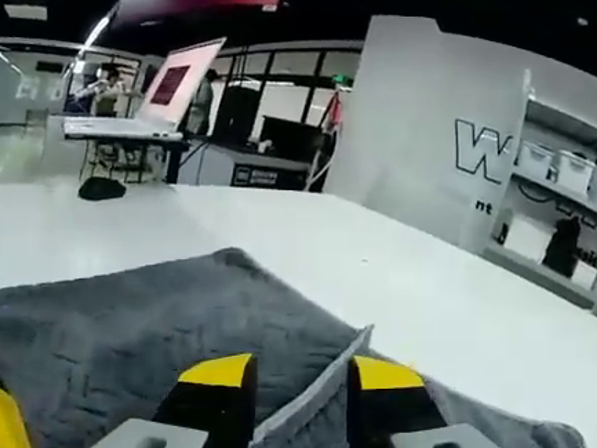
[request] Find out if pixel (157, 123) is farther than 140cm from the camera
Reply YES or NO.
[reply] NO
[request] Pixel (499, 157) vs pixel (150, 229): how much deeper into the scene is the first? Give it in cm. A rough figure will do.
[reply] approx. 177cm
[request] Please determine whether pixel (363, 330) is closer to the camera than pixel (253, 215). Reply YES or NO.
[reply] YES
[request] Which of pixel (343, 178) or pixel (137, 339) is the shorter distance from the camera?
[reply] pixel (137, 339)
